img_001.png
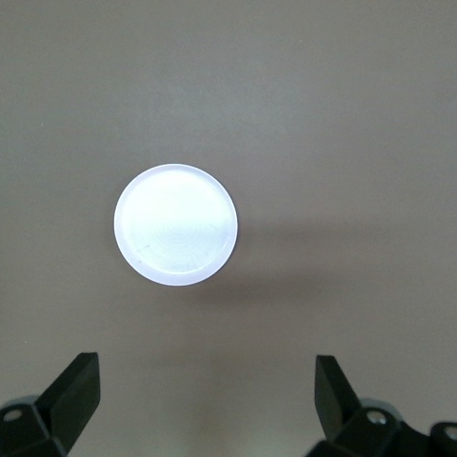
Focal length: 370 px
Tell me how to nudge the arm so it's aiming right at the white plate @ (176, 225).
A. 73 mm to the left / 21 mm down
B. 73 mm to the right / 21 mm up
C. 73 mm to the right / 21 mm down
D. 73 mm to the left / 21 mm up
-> D. 73 mm to the left / 21 mm up
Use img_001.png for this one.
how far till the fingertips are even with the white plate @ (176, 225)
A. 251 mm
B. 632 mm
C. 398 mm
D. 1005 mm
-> C. 398 mm
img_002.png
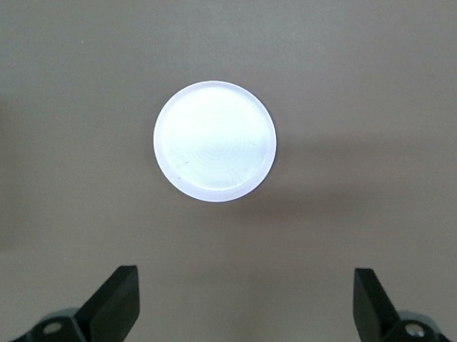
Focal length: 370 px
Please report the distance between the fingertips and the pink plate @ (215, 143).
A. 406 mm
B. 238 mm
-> A. 406 mm
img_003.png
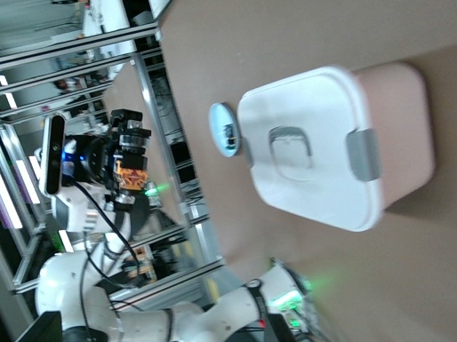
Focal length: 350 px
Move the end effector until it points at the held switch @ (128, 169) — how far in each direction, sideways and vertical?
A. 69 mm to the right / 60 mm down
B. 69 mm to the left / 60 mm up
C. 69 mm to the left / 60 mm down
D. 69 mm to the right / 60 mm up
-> B. 69 mm to the left / 60 mm up
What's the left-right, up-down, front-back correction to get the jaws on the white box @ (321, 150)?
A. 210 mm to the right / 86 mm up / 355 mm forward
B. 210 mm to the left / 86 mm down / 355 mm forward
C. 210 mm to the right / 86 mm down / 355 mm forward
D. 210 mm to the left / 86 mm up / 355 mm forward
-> A. 210 mm to the right / 86 mm up / 355 mm forward
